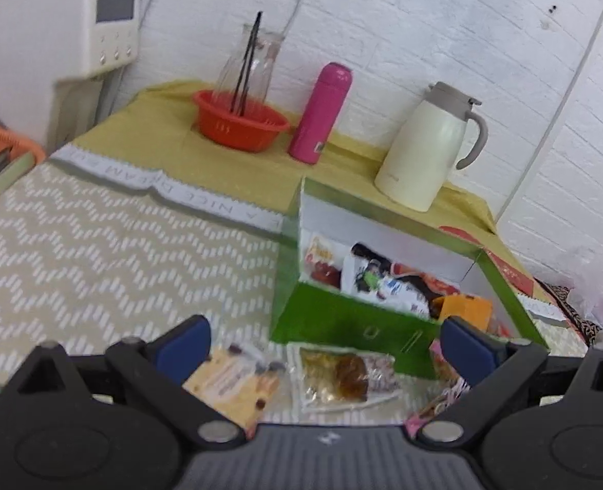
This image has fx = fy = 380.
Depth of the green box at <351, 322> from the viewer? 29.4 cm from the camera.
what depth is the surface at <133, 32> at Somewhere near 61.3 cm.
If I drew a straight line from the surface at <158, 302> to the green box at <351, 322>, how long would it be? Looks like 15.5 cm.
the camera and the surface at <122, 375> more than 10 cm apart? nope
